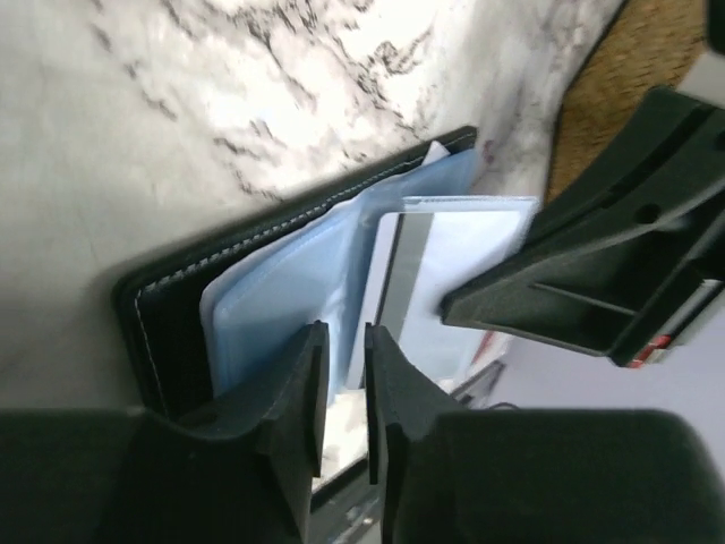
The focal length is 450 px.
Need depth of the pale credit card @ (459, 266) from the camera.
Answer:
The depth is 163 mm.
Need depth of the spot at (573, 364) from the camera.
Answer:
The depth is 765 mm.
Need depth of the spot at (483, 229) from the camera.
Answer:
The depth is 155 mm.
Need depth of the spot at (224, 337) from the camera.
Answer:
The depth is 102 mm.
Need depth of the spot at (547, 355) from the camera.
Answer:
The depth is 786 mm.
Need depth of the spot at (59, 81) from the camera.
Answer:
The depth is 63 mm.
